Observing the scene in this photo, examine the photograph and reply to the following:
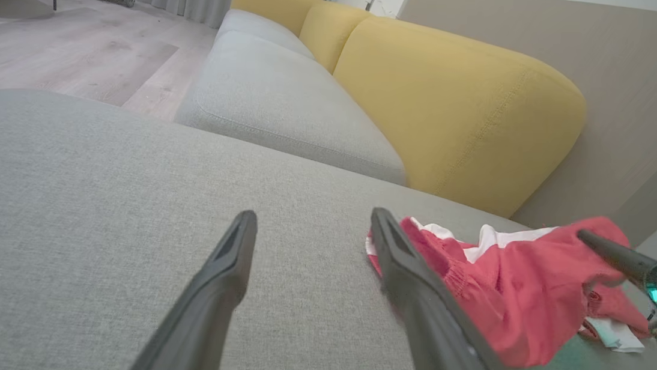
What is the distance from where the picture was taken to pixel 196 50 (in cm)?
218.8

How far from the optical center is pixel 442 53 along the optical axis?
0.845 metres

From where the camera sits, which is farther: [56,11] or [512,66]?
[56,11]

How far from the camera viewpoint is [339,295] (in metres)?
0.245

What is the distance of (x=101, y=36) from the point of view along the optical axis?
1642mm

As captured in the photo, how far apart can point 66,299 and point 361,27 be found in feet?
5.053

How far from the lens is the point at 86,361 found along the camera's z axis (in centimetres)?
14.1

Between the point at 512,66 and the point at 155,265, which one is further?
the point at 512,66

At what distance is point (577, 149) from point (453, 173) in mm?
338

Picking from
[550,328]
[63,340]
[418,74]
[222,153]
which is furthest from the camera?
[418,74]

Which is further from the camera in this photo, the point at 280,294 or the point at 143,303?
the point at 280,294

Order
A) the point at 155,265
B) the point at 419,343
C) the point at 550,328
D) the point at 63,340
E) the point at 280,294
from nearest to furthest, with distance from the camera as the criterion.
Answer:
the point at 419,343 → the point at 63,340 → the point at 155,265 → the point at 280,294 → the point at 550,328

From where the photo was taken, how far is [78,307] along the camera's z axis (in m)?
0.159

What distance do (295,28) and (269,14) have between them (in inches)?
10.00

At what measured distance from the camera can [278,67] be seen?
0.962 meters

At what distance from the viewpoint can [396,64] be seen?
1033mm

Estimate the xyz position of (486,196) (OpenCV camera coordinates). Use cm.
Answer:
(40.2, 3.0, 76.4)

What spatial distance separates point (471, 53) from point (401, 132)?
0.873 ft

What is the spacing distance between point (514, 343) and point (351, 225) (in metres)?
0.182

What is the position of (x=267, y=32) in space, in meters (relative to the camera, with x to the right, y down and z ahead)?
(-0.374, -0.937, 1.787)

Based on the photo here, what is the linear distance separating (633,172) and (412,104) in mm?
529

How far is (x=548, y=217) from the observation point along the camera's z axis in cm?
78.1

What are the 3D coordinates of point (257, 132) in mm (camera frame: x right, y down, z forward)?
(-144, -107, 591)
